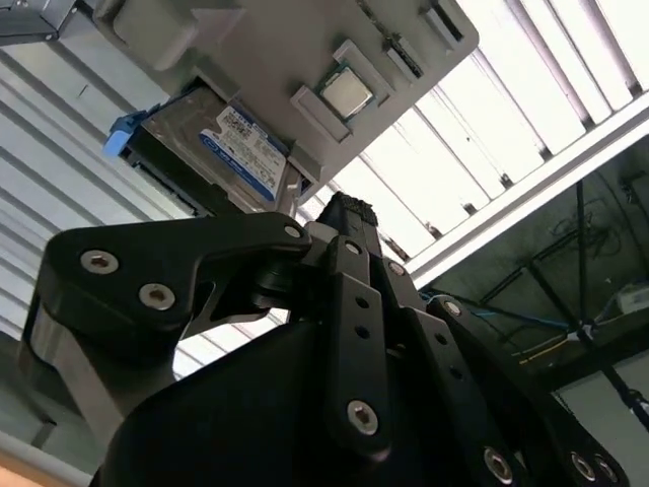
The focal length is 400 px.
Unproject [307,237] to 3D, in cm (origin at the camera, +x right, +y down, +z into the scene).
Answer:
(-0.4, -0.1, 11.4)

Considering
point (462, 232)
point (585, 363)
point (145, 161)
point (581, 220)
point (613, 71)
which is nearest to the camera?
point (145, 161)

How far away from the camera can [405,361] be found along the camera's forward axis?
9.2cm

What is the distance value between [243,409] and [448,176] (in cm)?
34.3

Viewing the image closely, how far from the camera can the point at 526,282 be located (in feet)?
4.577

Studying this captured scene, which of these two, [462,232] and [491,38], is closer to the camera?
[491,38]

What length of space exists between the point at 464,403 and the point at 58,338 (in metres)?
0.076

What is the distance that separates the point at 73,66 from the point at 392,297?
351mm

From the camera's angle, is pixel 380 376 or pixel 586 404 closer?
pixel 380 376

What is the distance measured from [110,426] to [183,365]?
1.570ft

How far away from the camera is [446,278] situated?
56.31 inches

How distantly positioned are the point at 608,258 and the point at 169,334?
163.6cm

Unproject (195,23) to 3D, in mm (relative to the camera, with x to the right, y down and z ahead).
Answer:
(-60, -103, 188)

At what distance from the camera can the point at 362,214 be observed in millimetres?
161

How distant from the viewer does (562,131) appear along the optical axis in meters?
0.346

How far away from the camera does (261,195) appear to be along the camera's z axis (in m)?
0.246

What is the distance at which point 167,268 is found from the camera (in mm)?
79

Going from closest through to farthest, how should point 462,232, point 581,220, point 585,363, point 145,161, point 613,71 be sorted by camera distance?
point 145,161 < point 613,71 < point 462,232 < point 581,220 < point 585,363

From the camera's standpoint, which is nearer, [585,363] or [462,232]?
[462,232]

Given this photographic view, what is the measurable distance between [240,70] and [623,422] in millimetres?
1876

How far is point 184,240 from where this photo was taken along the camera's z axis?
89mm

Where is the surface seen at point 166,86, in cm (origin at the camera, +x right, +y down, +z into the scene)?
(-12.9, -12.8, 33.2)

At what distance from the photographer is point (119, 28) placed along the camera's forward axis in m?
0.184
